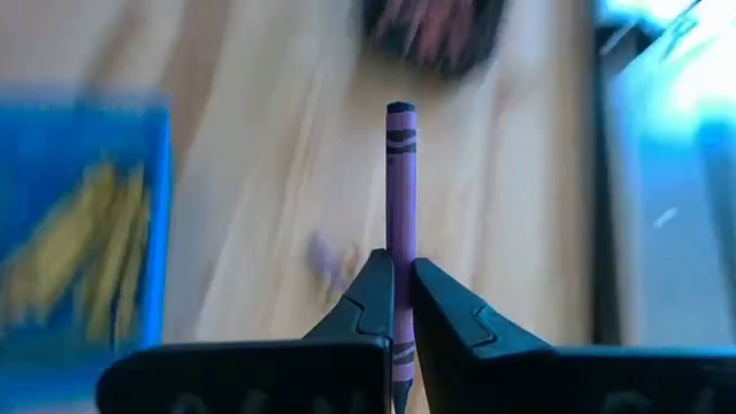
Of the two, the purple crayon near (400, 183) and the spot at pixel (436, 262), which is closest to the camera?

The purple crayon near (400, 183).

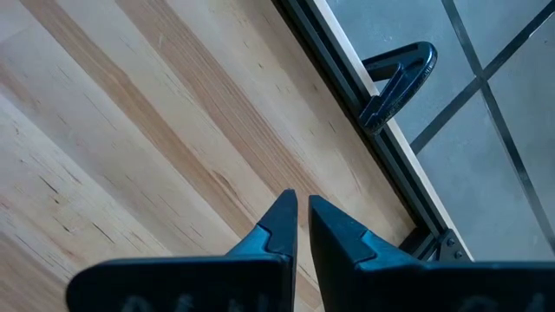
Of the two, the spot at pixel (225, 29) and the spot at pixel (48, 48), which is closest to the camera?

The spot at pixel (48, 48).

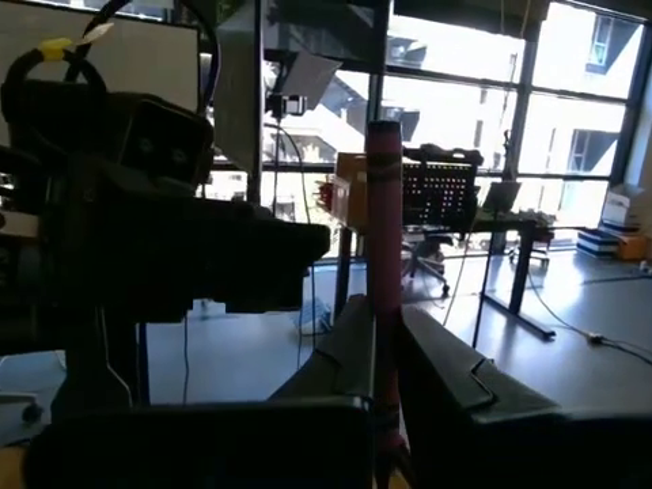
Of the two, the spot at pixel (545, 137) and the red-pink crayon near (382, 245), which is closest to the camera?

The red-pink crayon near (382, 245).

